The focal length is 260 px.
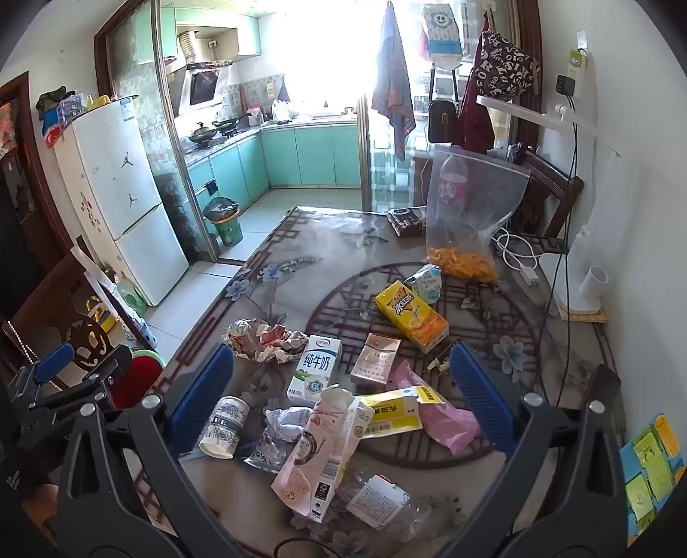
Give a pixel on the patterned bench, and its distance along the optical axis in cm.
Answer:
[531, 344], 38.2 cm

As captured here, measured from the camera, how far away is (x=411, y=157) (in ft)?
3.636

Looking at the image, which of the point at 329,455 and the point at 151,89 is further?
the point at 151,89

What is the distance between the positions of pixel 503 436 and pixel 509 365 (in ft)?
1.290

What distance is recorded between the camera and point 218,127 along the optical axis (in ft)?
7.154

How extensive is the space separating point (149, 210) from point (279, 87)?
2.252m

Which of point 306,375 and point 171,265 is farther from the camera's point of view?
point 171,265

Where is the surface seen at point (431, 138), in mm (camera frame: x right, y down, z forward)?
(374, -546, 967)

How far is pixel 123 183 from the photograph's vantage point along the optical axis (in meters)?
1.178

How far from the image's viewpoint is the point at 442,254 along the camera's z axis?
547mm

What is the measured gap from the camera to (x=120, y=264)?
4.418 ft

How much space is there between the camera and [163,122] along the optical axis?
126.0cm

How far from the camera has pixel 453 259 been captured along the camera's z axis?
53.1 cm

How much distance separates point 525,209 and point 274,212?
7.259ft

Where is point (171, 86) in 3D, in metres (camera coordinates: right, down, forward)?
(-1.639, -1.753, 1.671)

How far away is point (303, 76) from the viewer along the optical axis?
2.480 m

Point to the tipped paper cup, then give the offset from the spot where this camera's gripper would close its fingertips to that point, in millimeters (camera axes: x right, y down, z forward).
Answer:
(225,429), offset (-159, 180, 155)

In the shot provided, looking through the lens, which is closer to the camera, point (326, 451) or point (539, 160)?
point (326, 451)

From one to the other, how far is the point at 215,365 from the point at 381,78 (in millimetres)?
1114
